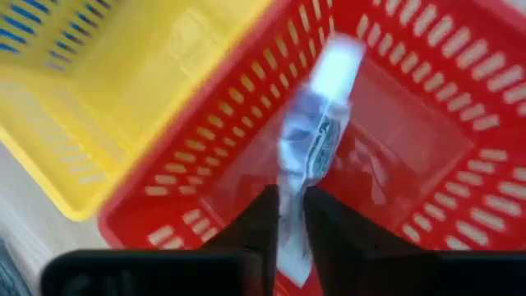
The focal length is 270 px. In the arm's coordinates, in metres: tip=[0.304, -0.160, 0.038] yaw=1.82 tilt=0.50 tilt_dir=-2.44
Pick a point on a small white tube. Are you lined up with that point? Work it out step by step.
Small white tube: at (312, 131)
Where the gripper would land: (290, 195)
Gap right in the picture ≈ 0.009 m
Gap up in the picture ≈ 0.026 m
Picture right, in the arm's axes = (cos(yaw), sin(yaw)) = (cos(1.82), sin(1.82)) = (-0.247, 0.969)
Picture up, in the arm's axes = (-sin(yaw), cos(yaw)) = (-0.969, -0.247)
Move = gap right * picture right + gap up * picture up = 0.009 * (-0.247, 0.969) + 0.026 * (-0.969, -0.247) = (-0.027, 0.002) m
Goal = tip + move = (0.304, -0.160) + (-0.027, 0.002) = (0.277, -0.158) m
Distance to move = sqrt((-0.027)^2 + 0.002^2) = 0.027 m
Lined up (within 0.02 m)? 0.027 >= 0.02, so no
